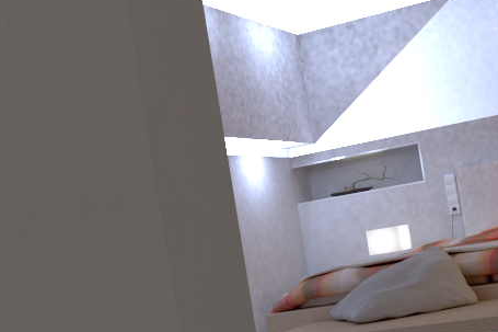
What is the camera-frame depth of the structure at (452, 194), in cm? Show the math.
Opposite edges: (449, 173), (454, 214)
True size across the line of sight ≈ 29.6 cm
Apparent size = √((454 − 449)² + (214 − 173)²) = 41 px
Focal length ≈ 970 px
Depth = focal length × true size ÷ apparent size = 970 × 29.6 ÷ 41 = 700.3 cm
